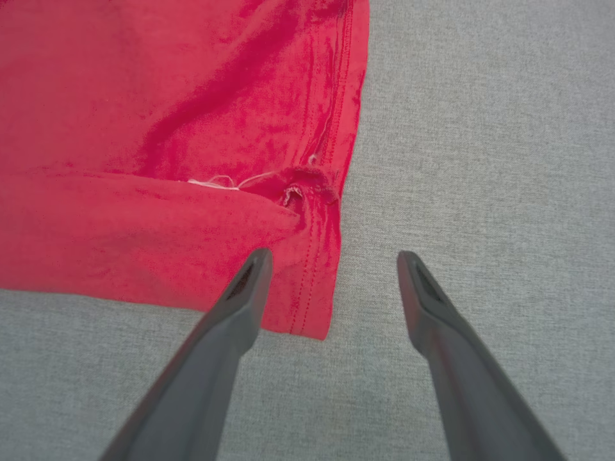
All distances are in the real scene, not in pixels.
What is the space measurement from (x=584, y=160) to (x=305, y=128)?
0.166 m

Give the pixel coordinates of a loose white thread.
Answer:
(219,182)

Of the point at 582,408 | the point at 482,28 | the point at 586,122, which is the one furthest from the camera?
the point at 482,28

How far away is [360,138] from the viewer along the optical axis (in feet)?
0.589

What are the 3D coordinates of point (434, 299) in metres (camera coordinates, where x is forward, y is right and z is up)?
(0.082, 0.034, -0.018)

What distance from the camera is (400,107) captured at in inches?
7.29

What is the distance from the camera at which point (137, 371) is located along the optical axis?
15.9 cm

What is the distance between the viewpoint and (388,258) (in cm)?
16.4

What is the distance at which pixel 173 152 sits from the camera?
0.582 ft

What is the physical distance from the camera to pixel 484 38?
0.200 m

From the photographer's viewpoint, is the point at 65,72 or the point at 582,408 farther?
the point at 65,72

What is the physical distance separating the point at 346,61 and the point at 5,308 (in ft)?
0.768

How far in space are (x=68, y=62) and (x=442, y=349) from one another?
10.06 inches

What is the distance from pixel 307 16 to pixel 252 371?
8.20 inches

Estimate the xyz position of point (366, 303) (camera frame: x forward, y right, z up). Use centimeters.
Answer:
(16.1, 3.0, -3.8)

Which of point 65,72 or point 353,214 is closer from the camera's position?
point 353,214

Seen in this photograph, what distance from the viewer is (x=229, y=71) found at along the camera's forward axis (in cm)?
18.3

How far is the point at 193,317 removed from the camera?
0.531 ft
